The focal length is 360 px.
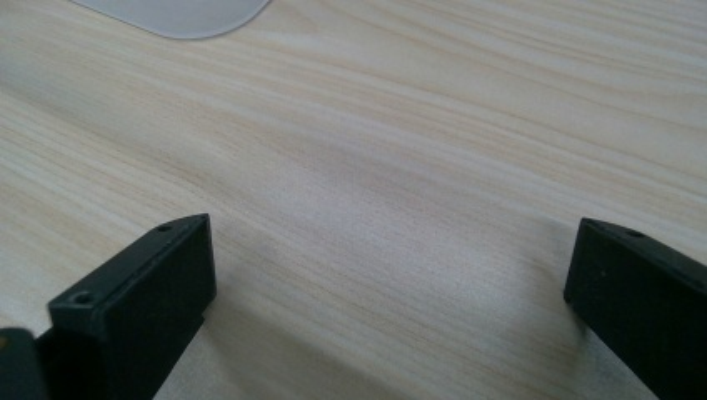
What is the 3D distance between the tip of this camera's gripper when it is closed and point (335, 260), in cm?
2.0

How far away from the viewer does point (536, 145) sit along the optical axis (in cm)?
12.0

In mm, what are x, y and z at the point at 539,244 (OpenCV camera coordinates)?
(55, 13, 106)

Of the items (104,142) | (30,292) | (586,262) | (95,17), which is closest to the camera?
(586,262)

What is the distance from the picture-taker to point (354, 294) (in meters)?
0.099

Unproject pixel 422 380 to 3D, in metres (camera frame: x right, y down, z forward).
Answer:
(0.017, 0.045, 0.090)

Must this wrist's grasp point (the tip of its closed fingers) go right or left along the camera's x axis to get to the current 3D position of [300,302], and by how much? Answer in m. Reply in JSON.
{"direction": "left", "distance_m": 0.023}

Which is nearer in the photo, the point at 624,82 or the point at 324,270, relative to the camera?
the point at 324,270

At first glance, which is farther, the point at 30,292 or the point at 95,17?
the point at 95,17

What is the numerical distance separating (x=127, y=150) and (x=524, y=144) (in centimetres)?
13.2

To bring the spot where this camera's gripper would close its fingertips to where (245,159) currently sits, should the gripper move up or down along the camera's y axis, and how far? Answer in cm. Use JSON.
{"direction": "up", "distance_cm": 2.0}

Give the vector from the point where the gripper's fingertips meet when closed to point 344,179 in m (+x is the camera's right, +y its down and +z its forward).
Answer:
(-0.012, -0.013, 0.003)

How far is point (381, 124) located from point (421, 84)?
24 millimetres

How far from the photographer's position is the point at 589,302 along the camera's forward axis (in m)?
0.078

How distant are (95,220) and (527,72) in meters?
0.155

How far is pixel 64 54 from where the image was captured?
13.9cm

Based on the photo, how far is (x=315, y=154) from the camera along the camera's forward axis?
0.390 ft

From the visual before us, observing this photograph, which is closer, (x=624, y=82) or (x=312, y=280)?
(x=312, y=280)

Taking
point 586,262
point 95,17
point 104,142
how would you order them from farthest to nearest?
1. point 95,17
2. point 104,142
3. point 586,262

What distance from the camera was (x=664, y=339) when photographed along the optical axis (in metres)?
0.062

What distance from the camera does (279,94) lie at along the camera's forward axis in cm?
13.0

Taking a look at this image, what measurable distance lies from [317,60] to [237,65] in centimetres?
3.0

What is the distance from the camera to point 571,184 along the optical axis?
0.375ft

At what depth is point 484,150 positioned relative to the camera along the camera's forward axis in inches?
4.71

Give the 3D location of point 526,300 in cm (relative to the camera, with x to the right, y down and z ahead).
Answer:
(4.7, 2.8, 9.8)

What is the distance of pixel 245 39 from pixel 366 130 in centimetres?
6.4

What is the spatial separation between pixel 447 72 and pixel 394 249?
7.2 cm
